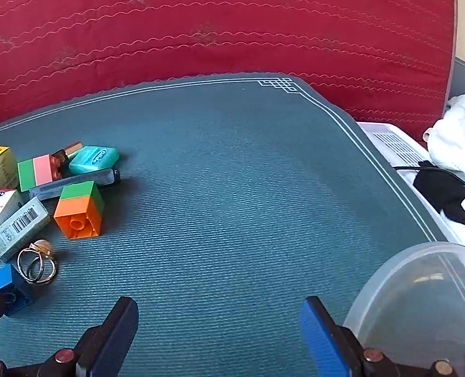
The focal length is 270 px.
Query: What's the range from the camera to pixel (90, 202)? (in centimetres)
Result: 19.9 centimetres.
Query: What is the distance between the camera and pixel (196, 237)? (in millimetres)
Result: 208 millimetres.
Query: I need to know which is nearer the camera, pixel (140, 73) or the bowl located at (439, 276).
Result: The bowl located at (439, 276).
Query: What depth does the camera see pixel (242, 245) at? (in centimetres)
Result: 20.4 centimetres.
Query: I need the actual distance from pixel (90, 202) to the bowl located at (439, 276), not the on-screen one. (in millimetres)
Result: 286 millimetres.
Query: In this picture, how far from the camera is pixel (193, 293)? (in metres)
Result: 0.172 metres.
